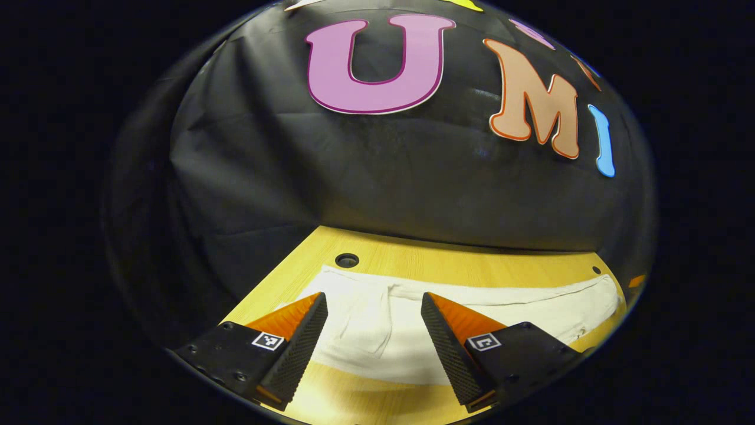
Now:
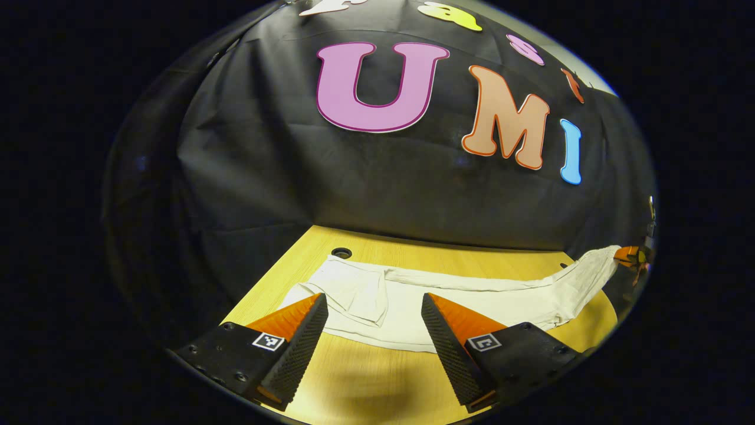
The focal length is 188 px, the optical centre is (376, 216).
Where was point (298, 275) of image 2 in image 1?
[296, 286]
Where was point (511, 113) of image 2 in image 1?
[540, 91]
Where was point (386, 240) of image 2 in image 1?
[401, 242]
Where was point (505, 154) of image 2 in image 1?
[540, 140]
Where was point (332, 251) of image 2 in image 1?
[337, 257]
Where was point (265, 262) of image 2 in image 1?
[270, 266]
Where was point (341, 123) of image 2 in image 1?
[337, 106]
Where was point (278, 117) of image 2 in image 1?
[268, 108]
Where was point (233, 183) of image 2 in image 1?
[229, 184]
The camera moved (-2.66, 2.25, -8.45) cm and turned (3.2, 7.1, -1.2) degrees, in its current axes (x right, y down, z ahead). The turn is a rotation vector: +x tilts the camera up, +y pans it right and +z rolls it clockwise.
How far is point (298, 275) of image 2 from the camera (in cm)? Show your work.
Match in image 1: (296, 286)
Lens distortion: too large to triangulate
Depth by eye ≈ 38.5 cm
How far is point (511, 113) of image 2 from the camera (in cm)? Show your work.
Match in image 1: (540, 91)
Lens distortion: too large to triangulate
Depth by eye ≈ 32.9 cm
